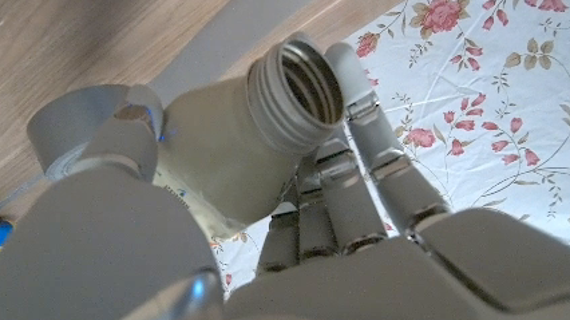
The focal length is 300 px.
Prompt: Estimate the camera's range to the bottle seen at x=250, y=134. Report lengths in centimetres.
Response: I'd estimate 10.3 cm.

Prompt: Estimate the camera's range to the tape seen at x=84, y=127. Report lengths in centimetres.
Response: I'd estimate 27.2 cm.

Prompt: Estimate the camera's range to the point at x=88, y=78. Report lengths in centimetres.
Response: I'd estimate 27.2 cm.

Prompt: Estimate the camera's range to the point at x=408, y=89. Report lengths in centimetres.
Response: I'd estimate 58.1 cm.

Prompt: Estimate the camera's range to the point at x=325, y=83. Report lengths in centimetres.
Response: I'd estimate 11.4 cm.

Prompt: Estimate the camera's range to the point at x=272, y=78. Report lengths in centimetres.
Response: I'd estimate 9.8 cm.

